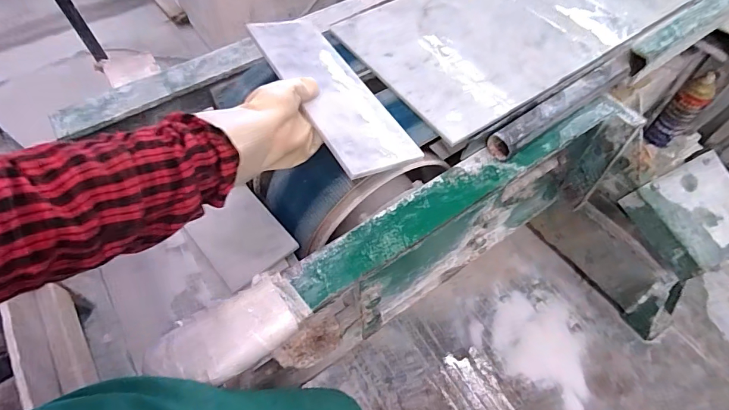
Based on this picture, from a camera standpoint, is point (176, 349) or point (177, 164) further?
point (176, 349)

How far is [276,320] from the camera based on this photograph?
0.43 m

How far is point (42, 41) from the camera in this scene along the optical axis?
1876 millimetres

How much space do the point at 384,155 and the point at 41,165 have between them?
1.023 feet

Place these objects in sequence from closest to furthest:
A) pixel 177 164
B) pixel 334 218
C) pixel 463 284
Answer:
pixel 177 164
pixel 334 218
pixel 463 284

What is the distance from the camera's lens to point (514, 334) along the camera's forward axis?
1137mm

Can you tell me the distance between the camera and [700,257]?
883 millimetres

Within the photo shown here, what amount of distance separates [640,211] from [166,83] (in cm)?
102.3

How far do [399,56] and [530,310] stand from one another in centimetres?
87.5

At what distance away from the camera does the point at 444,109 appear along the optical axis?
1.872ft

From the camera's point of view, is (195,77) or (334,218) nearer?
(334,218)

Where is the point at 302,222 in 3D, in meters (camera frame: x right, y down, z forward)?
(-0.084, 0.023, 0.553)

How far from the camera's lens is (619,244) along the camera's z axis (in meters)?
1.02

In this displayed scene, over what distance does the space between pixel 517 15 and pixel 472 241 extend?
0.39m

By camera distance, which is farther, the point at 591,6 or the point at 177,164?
the point at 591,6

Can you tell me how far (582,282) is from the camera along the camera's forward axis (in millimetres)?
1202

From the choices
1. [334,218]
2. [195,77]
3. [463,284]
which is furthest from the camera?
[463,284]

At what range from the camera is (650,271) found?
976 mm

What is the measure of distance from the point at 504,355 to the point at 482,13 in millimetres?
861

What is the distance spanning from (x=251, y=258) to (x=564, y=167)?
54.0cm

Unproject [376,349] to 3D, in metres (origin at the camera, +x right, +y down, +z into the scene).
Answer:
(0.033, 0.397, 1.119)

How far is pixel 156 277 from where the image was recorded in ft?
4.24

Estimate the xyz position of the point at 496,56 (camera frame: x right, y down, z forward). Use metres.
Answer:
(0.201, -0.227, 0.626)
